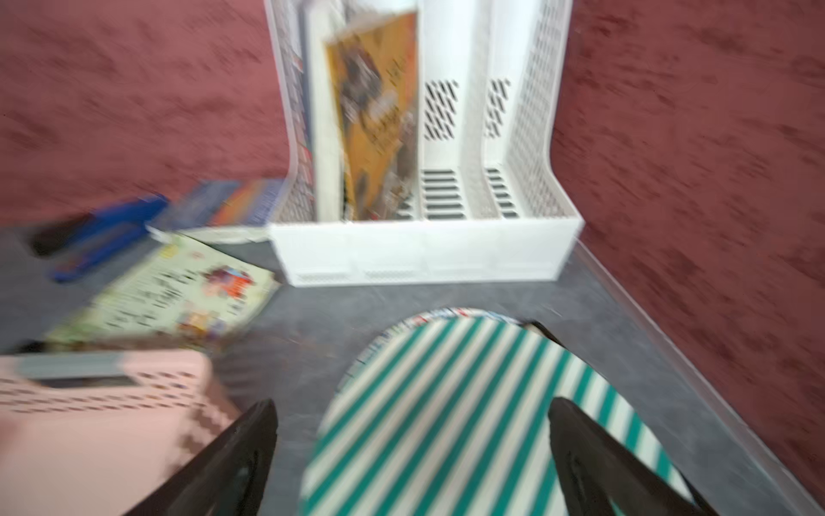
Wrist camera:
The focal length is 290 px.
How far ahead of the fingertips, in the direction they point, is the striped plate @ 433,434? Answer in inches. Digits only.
3.0
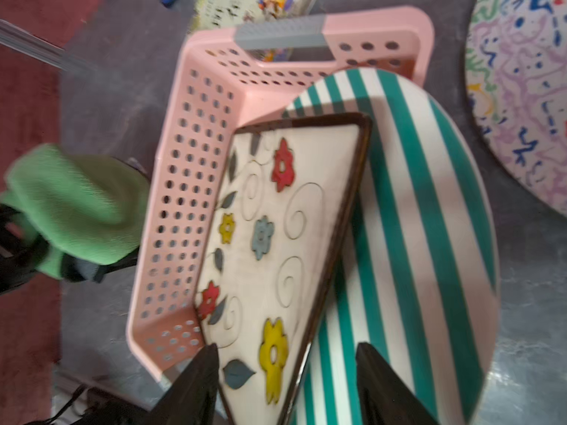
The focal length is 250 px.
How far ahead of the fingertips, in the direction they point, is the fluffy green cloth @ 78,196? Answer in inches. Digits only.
6.8
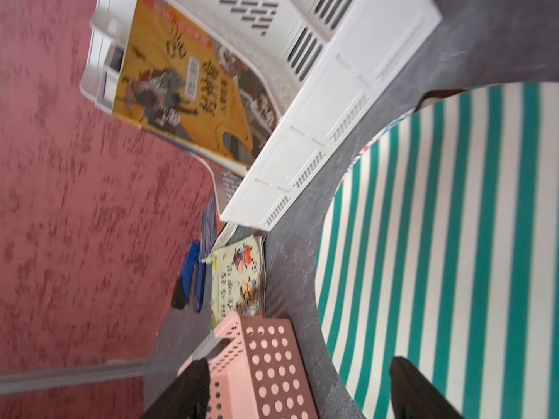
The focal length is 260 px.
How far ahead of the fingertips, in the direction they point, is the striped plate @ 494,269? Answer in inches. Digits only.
3.0
